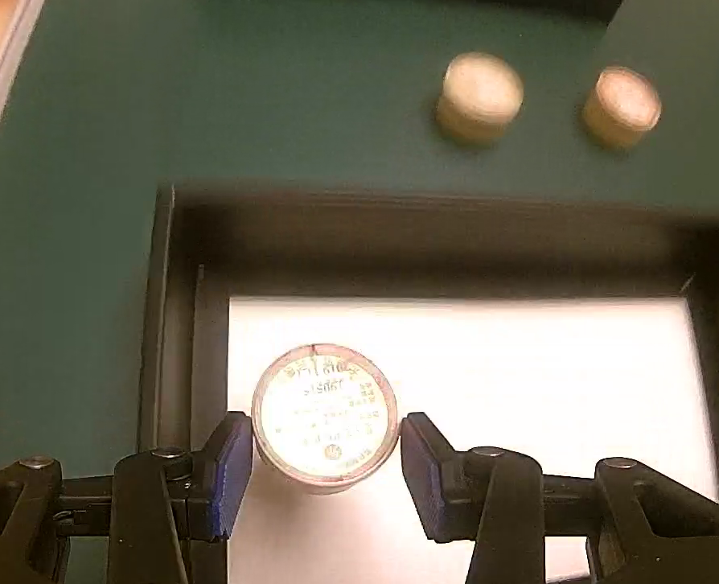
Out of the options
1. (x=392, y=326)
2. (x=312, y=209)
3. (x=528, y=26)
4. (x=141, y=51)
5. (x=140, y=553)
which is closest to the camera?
(x=140, y=553)

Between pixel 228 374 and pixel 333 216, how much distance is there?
0.241 feet

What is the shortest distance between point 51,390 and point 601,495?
20.7 cm

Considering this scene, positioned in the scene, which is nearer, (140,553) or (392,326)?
(140,553)

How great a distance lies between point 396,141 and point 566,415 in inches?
5.98

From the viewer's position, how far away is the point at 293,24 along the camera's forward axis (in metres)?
0.313

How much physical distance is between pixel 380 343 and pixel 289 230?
2.38 inches

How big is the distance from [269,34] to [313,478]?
252mm

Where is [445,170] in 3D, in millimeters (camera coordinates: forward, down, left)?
(287, -59, -42)

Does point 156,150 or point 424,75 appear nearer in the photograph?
point 156,150

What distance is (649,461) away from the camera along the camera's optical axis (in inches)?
9.51

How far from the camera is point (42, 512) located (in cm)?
7.6

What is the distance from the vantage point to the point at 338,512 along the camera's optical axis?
0.704 ft

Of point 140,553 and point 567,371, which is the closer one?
point 140,553

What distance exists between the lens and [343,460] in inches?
5.62

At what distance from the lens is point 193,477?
0.104 metres

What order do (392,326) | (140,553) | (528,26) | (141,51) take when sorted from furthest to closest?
(528,26), (141,51), (392,326), (140,553)

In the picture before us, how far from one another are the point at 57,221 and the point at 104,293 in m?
0.044

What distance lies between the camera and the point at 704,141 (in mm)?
331

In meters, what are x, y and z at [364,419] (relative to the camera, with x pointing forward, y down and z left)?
(0.149, 0.032, -0.001)

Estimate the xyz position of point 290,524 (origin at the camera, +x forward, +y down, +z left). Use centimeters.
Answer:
(21.0, 8.6, 2.5)

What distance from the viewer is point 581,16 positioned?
1.154 ft

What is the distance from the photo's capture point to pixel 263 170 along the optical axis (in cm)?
27.2
